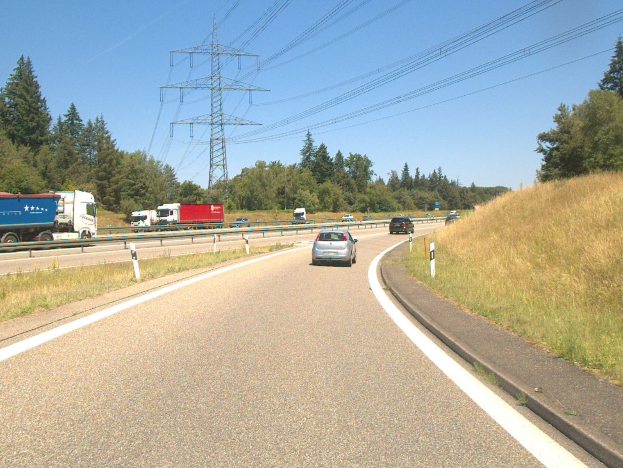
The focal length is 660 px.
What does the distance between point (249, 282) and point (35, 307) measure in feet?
26.1

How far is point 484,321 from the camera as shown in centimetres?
1106

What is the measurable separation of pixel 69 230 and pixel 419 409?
4265 cm

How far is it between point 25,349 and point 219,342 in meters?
2.54

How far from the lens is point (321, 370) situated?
24.9 feet

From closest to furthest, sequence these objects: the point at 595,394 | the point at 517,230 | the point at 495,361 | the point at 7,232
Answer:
the point at 595,394, the point at 495,361, the point at 517,230, the point at 7,232

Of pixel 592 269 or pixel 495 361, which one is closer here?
pixel 495 361

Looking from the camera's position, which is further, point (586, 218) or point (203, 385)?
point (586, 218)

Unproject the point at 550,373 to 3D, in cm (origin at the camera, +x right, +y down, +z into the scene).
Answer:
(255, 142, 712)

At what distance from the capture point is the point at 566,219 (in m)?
21.2

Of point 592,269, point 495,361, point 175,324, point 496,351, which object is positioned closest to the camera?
point 495,361

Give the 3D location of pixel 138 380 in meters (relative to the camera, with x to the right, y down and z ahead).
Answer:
(-1.77, 1.43, 6.77)

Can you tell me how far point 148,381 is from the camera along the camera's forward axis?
6.77 m

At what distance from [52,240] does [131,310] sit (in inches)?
1338

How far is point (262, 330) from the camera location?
10495mm

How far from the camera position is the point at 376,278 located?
2303cm

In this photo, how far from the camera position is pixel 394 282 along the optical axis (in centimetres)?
1974

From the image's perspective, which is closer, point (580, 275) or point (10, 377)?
point (10, 377)

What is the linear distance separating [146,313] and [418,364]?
229 inches

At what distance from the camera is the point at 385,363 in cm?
821

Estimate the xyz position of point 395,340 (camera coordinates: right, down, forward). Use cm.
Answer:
(127, 153, 1005)

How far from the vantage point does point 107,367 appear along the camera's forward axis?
739cm

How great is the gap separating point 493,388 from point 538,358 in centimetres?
127
